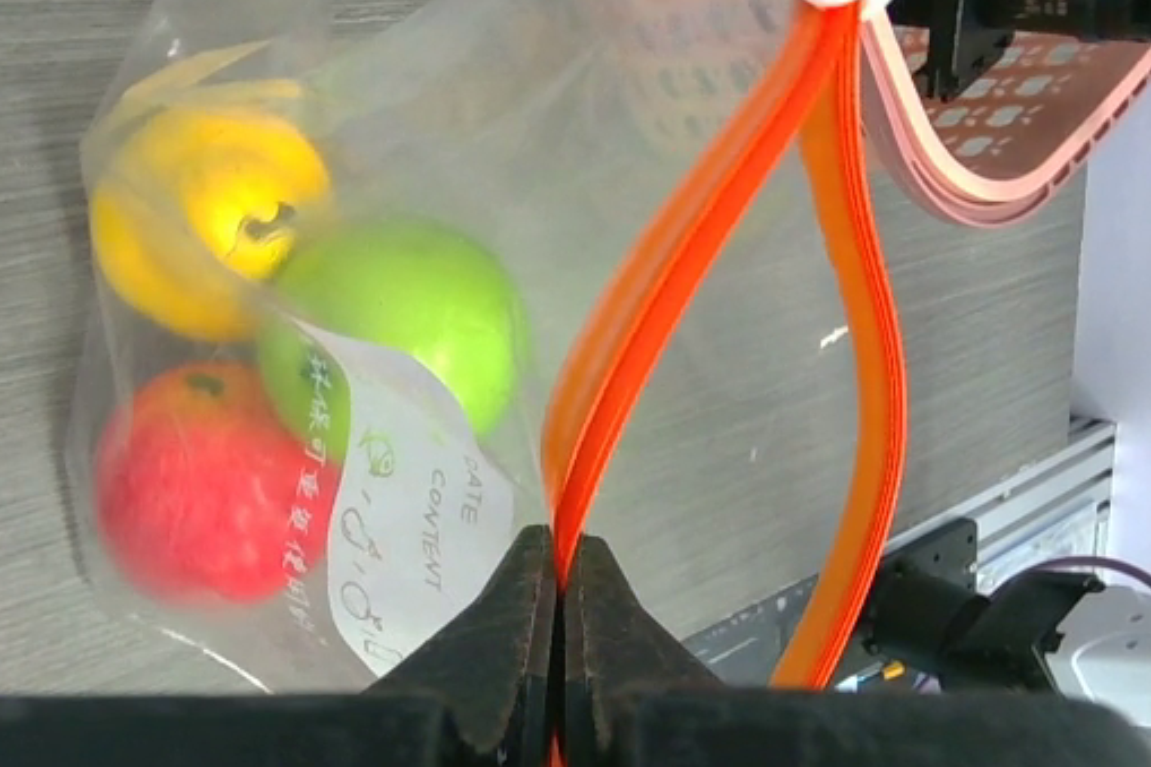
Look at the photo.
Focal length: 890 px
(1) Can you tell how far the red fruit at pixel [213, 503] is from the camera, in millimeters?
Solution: 292 mm
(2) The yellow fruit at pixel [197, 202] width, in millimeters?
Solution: 65 mm
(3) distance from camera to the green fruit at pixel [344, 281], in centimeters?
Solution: 28.9 cm
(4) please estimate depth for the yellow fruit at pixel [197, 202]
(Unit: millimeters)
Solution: 283 mm
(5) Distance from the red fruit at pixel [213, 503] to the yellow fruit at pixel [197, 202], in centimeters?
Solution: 9.8 cm
